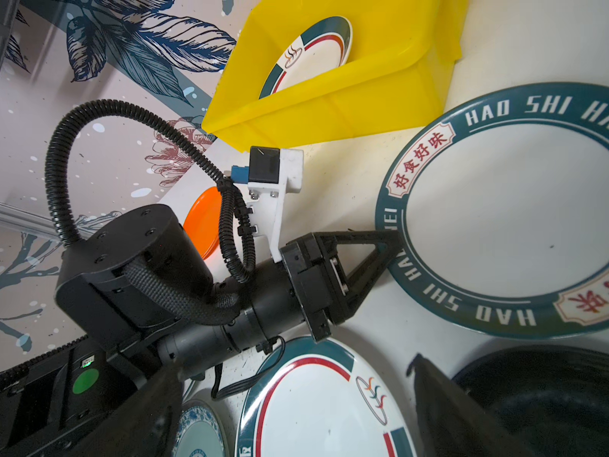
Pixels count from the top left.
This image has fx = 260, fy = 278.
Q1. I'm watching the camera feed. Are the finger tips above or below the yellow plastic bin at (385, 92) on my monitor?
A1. In the 2D image, the finger tips are below the yellow plastic bin at (385, 92).

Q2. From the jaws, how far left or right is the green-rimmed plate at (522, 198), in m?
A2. 0.165 m to the right.

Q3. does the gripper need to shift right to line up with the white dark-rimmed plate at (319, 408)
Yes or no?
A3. Yes.

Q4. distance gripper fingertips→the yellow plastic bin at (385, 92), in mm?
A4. About 236 mm from the yellow plastic bin at (385, 92).

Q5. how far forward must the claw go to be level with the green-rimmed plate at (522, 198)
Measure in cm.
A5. 11.8 cm more.

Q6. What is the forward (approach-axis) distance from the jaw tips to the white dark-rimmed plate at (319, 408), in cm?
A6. Roughly 7.7 cm.

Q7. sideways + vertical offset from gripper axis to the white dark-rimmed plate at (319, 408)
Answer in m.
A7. Aligning the claw with the white dark-rimmed plate at (319, 408) in the gripper frame takes 0.018 m to the right and 0.155 m down.

